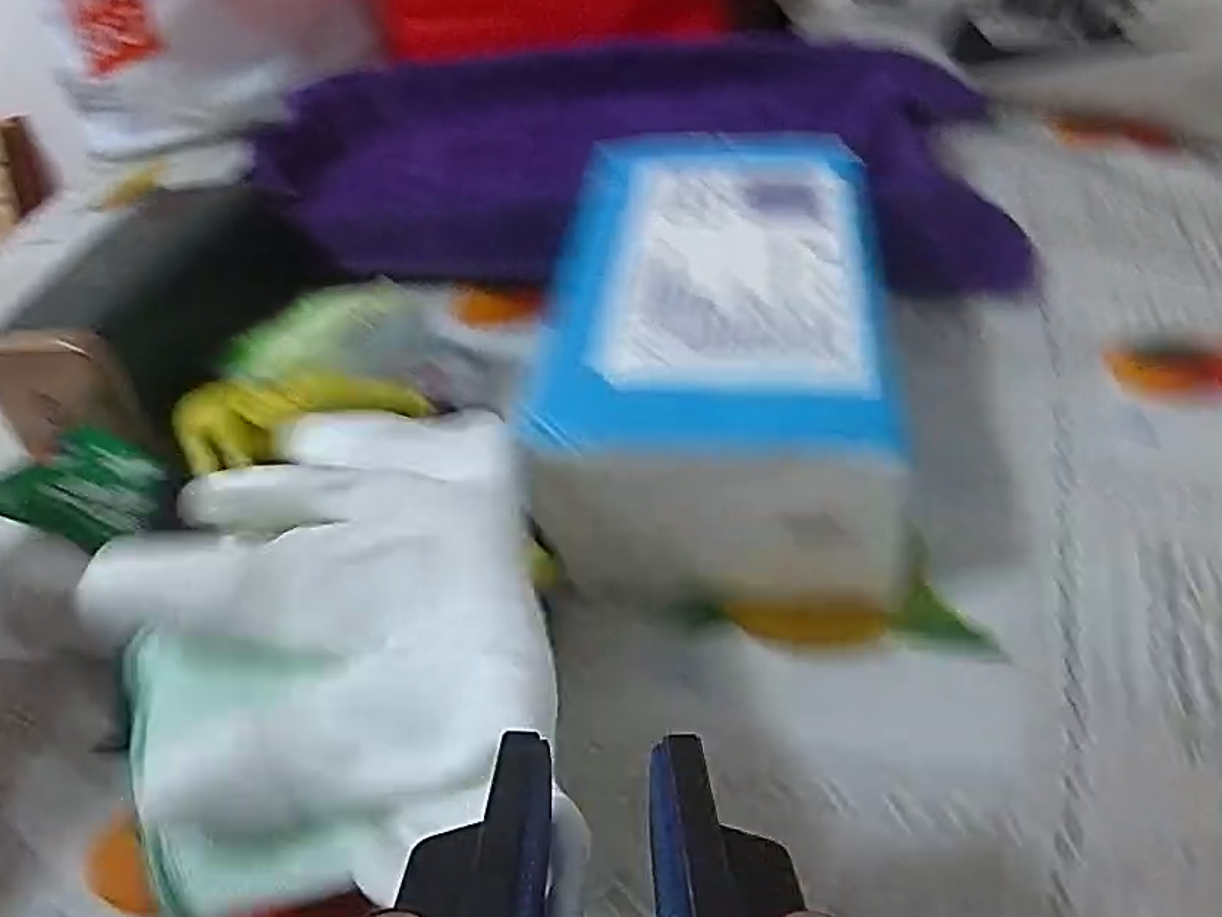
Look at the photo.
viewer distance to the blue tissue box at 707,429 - 19.8 cm
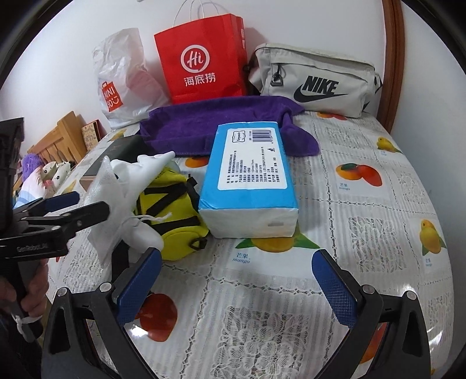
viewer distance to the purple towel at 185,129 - 37.8 cm
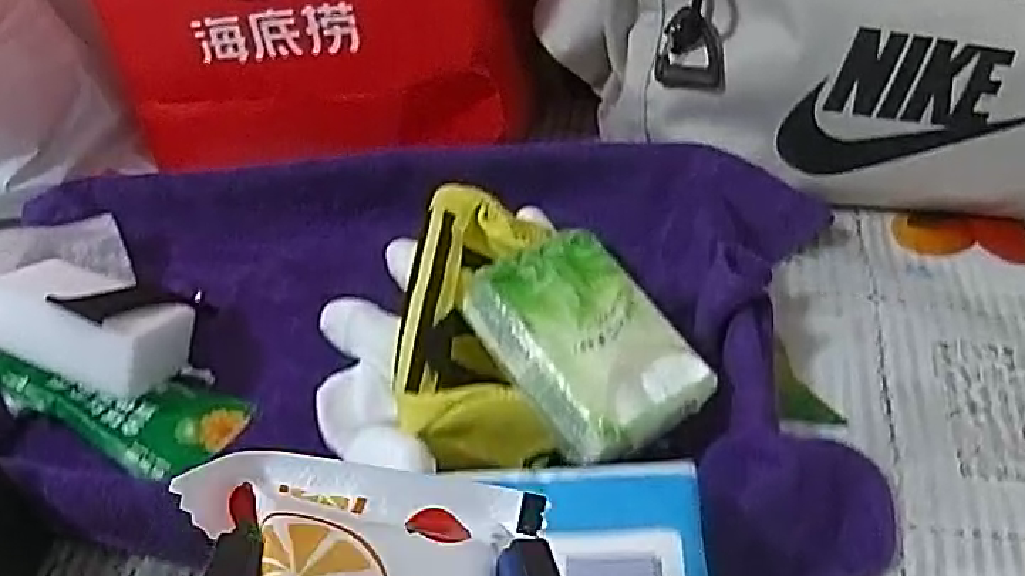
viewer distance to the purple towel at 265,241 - 44.6 cm
